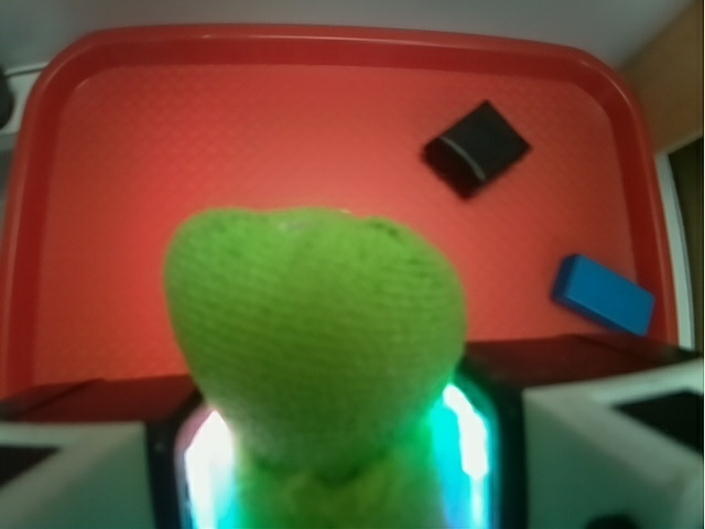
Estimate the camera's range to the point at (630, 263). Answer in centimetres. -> 21.7cm.
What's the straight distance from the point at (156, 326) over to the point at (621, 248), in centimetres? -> 28.5cm.
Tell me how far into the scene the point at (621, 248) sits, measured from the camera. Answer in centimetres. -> 21.9cm.
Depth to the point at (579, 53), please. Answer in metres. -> 0.224m.
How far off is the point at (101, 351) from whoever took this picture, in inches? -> 7.7in.
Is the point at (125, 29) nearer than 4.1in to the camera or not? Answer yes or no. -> No.
